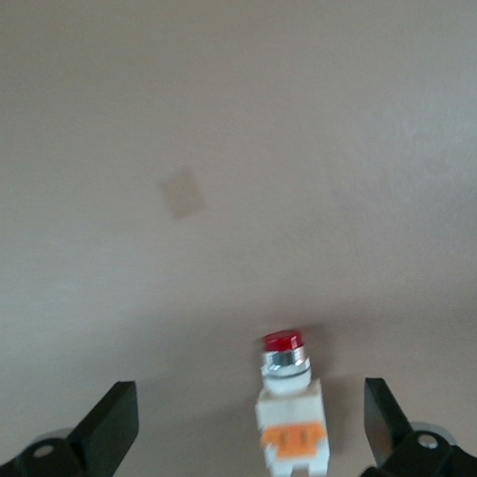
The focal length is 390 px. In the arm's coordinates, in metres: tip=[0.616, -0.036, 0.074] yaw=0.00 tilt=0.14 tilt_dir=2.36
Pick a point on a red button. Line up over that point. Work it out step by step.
Red button: at (286, 340)
Spot straight below the gripper: (269, 350)
Offset right in the picture ≈ 0.010 m
Offset up in the picture ≈ 0.006 m
Picture right, in the arm's axes = (cos(yaw), sin(yaw)) = (cos(0.00), sin(0.00)) = (1.000, 0.000)
Picture up, in the arm's axes = (-sin(yaw), cos(yaw)) = (0.000, 1.000)
Move = offset right · picture right + offset up · picture up = 0.010 · (1.000, 0.000) + 0.006 · (0.000, 1.000) = (0.010, 0.006) m
Goal = tip + move = (0.616, -0.036) + (0.010, 0.006) = (0.626, -0.030) m
Distance to move = √(0.010² + 0.006²) = 0.012 m
Lined up to begin with (within 0.02 m)? 0.012 < 0.02, so yes
